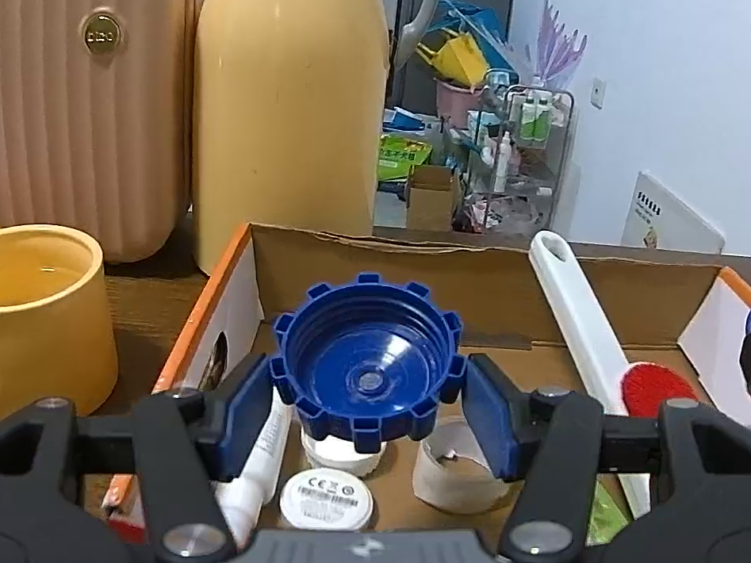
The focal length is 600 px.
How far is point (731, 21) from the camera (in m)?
1.050
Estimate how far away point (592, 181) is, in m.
1.763
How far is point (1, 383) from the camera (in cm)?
24.2
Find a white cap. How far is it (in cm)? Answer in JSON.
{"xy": [321, 499], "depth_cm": 24.0}
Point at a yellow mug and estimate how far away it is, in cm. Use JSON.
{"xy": [4, 313], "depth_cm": 22.8}
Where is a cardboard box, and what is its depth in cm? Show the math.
Position in the image: (431, 188)
Endpoints: (407, 198), (458, 198)
Size in the image = 458 - 407 = 51 px
Actual size: about 18.6 cm
Depth = focal length * actual size / size in the image = 600 * 18.6 / 51 = 218.8 cm
